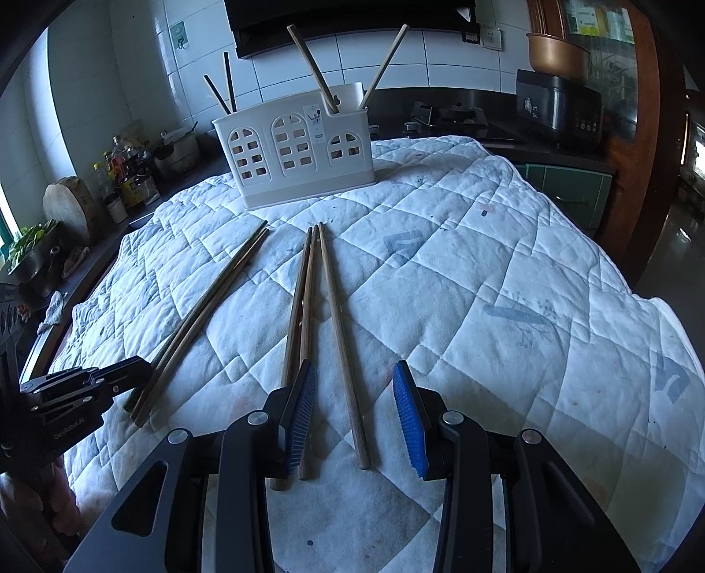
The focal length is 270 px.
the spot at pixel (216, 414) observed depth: 0.15 meters.
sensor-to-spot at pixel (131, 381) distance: 0.15 meters.
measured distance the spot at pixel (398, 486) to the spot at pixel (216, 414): 0.12 meters.
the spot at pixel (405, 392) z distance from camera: 0.10 meters.
